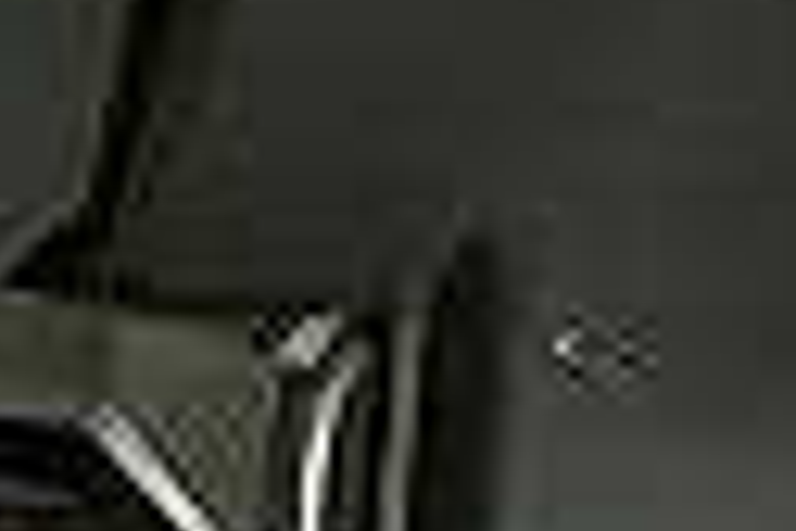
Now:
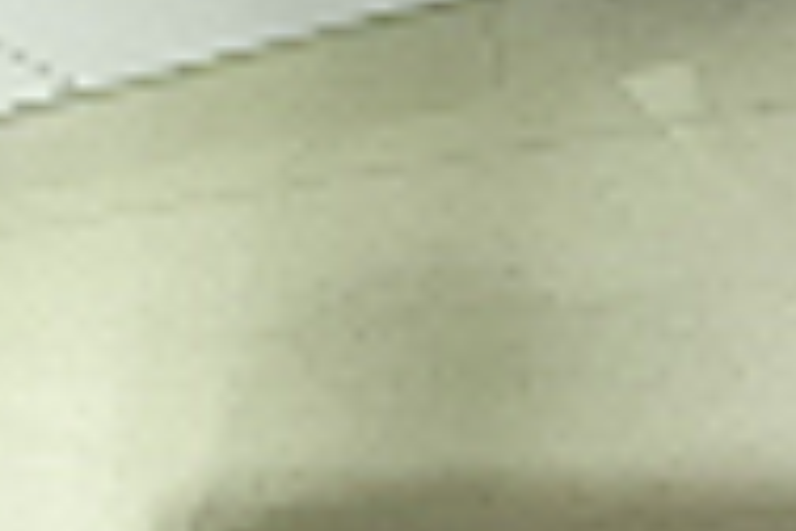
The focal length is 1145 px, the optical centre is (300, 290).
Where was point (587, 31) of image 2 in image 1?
out of view
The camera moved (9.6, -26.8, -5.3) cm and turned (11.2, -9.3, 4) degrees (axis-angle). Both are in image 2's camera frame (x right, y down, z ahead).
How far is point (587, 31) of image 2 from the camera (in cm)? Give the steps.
In image 1: out of view, so can't triangulate
Depth by eye ≈ 92.1 cm
